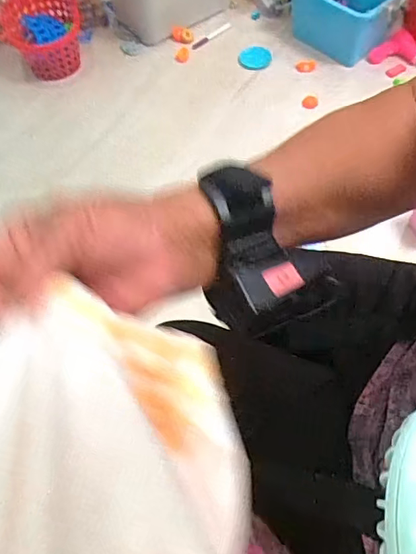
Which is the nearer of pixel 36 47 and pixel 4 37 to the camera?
pixel 36 47

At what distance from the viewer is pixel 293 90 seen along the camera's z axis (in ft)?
4.333

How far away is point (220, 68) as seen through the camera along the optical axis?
4.436 ft

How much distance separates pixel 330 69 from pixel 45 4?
32.50 inches

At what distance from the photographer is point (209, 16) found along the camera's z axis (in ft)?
4.695

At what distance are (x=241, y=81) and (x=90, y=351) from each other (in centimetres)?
128.6

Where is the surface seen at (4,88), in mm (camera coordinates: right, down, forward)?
(-553, -513, 1332)

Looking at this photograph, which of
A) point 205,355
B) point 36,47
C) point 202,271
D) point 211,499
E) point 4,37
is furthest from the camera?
point 4,37

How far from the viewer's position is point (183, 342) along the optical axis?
8.63 inches

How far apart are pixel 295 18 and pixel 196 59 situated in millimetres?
298

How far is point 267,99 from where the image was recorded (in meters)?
1.344

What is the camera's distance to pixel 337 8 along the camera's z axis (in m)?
1.227

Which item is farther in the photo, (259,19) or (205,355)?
(259,19)

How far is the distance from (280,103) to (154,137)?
36.4 centimetres

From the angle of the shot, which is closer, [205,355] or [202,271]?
[205,355]

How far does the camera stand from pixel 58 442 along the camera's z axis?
0.572ft

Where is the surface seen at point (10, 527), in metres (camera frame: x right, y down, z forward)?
(-0.063, 0.080, 0.154)

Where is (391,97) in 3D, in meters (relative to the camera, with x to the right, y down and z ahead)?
(0.114, -0.111, 0.301)

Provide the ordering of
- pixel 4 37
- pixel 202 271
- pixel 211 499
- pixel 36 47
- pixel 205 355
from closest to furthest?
1. pixel 211 499
2. pixel 205 355
3. pixel 202 271
4. pixel 36 47
5. pixel 4 37

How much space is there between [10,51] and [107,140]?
1.097ft

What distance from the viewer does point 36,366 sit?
187 millimetres

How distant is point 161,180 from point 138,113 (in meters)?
0.193

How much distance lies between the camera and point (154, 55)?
135.7cm
